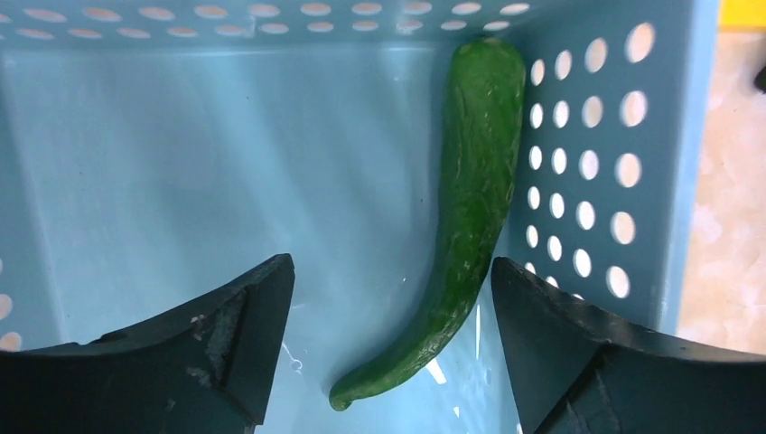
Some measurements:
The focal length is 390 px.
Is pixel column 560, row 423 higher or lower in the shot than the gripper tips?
In the shot, pixel column 560, row 423 appears lower than the gripper tips.
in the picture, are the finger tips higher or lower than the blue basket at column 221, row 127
In the picture, the finger tips appear lower than the blue basket at column 221, row 127.
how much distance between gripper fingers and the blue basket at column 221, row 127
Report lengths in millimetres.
The straight-line distance between the gripper tips and the blue basket at column 221, row 127 is 85 millimetres.
